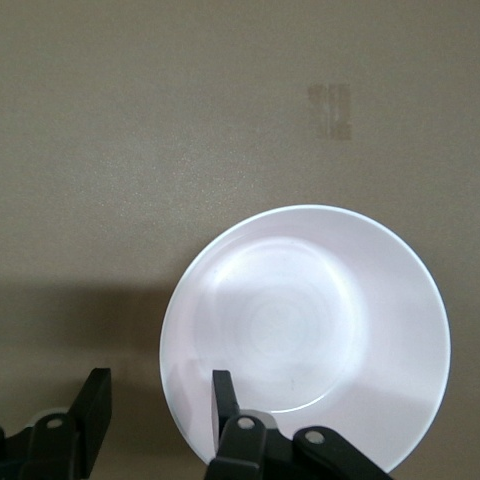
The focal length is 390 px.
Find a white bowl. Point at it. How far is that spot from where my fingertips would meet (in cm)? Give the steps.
Where the fingertips would meet: pixel (160, 390), depth ≈ 16.4 cm
White bowl: pixel (307, 300), depth ≈ 19.0 cm
Ahead = object depth − fingertip depth = 19.0 − 16.4 = 2.6 cm
Right of the fingertips ≈ 7.0 cm
Down from the fingertips ≈ -3.5 cm
Distance = √(ahead² + right² + down²) = √(2.6² + 7.0² + (-3.5)²) = 8.2 cm
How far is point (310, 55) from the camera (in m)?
0.190
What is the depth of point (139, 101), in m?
0.184
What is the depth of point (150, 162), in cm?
18.5
